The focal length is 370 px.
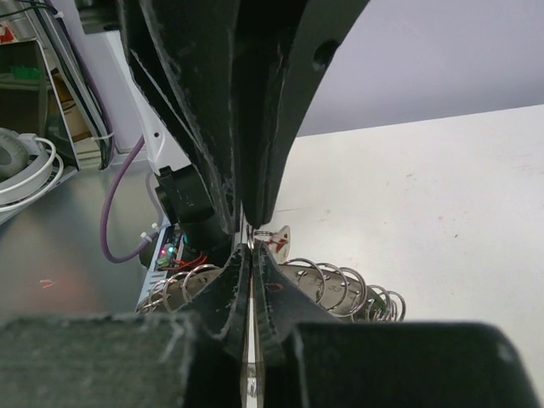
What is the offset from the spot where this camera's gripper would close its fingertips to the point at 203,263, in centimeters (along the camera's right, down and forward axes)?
(-8.1, 5.7, 32.1)

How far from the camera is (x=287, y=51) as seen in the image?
9.4cm

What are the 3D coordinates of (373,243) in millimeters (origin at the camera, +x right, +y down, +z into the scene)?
(128, 50, 469)

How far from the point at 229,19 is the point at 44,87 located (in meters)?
0.706

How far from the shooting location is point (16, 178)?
1.986 ft

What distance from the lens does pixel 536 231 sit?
45.0 cm

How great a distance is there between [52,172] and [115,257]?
0.900ft

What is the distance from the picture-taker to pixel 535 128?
612mm

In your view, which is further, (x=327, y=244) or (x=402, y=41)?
(x=402, y=41)

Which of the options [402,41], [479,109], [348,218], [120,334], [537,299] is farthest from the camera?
[479,109]

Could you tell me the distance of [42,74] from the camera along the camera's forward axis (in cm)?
62.6

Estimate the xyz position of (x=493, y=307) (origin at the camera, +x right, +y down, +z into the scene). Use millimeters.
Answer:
(226, 106, 382)

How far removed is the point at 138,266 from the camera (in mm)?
499

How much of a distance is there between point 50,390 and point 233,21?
7.9 cm

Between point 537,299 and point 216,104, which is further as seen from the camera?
point 537,299

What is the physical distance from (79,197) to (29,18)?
0.302 m

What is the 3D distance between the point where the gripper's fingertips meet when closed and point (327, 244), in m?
0.341

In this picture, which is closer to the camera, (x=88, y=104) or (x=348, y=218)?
(x=348, y=218)

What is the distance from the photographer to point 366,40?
0.655 meters

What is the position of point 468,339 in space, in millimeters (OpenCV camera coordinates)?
(17, 12, 33)

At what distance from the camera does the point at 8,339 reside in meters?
0.031

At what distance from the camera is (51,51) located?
0.611 m

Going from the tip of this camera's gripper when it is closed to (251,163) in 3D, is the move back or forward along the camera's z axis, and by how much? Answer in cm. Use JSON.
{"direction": "back", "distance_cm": 3.1}

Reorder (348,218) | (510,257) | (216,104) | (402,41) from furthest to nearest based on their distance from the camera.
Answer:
(402,41)
(348,218)
(510,257)
(216,104)

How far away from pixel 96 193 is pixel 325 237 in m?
0.427

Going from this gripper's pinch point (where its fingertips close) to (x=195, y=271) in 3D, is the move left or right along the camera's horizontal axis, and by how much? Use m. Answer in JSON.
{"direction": "left", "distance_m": 0.089}

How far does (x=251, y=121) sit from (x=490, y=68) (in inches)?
29.47
